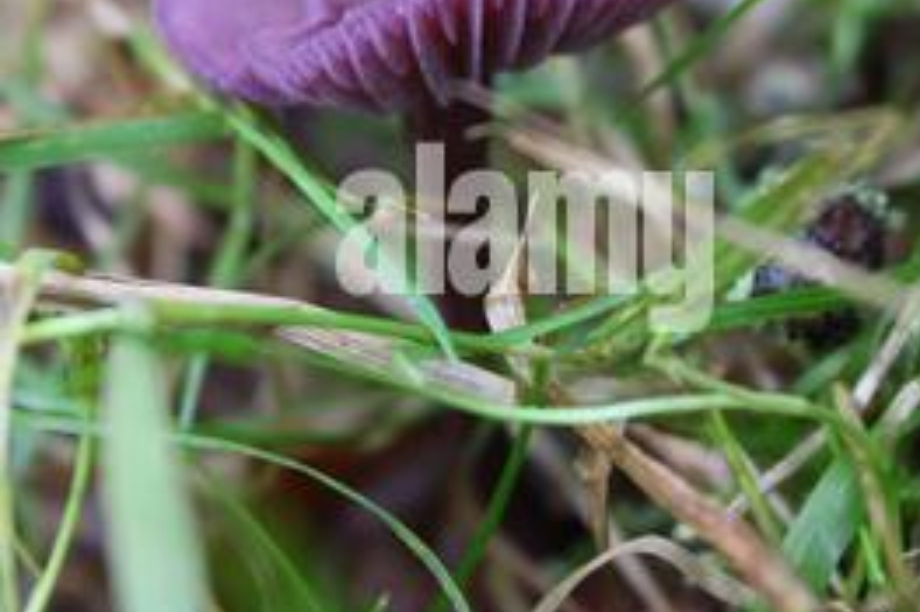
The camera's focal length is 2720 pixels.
From the lens, the mushroom stem is about 7 in away.
Looking at point (802, 8) and point (460, 134), the camera sits closer to point (460, 134).
Between point (480, 22) and point (138, 561), the one closer to the camera is point (138, 561).
Between point (460, 134) and point (138, 561), the distance is 2 in.
The mushroom stem near (456, 166) and point (802, 8) sit about 2 in from each other.
